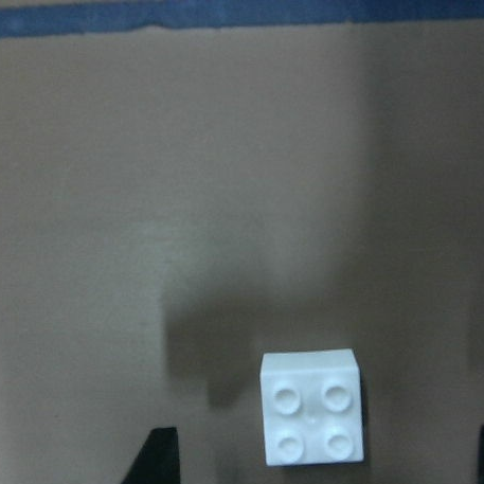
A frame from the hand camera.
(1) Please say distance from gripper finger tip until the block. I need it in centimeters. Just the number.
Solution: 1.5
